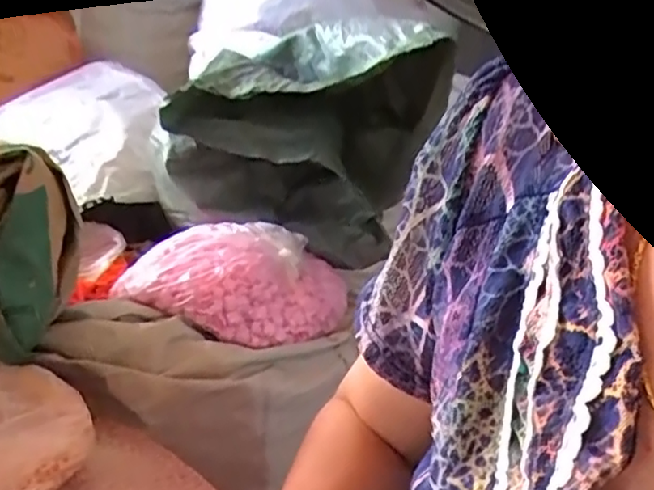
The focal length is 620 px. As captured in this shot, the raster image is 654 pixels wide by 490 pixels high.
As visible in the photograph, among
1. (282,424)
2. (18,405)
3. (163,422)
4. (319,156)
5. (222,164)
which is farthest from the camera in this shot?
(222,164)

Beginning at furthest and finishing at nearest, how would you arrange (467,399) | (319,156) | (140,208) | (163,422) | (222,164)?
(140,208), (222,164), (319,156), (163,422), (467,399)

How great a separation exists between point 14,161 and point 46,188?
3.8 cm

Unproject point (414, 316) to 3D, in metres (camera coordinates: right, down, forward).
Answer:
(0.047, 0.039, 0.331)

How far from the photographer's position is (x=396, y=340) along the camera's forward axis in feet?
1.131

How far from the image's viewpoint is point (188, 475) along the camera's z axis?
20.54 inches

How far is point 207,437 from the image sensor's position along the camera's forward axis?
2.139ft

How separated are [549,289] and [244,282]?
0.554 meters

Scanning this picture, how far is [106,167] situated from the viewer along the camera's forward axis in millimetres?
1114

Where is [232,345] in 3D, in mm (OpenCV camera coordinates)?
(-111, 118, 722)

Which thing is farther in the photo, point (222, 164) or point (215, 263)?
point (222, 164)

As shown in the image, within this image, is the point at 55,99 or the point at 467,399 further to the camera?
the point at 55,99

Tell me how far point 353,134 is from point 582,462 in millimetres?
759

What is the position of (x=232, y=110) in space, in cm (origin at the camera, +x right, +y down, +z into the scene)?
(-12.9, -18.5, 84.4)

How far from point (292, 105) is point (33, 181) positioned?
16.84 inches

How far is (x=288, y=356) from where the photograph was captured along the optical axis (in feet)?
2.455

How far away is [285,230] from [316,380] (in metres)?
0.235

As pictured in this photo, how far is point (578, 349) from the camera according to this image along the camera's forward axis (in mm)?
202

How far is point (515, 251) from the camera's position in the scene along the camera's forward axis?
0.244 metres

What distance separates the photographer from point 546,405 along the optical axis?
0.199 m

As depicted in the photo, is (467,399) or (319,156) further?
(319,156)

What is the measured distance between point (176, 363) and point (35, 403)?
0.573 ft

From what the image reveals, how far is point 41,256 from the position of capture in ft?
2.095
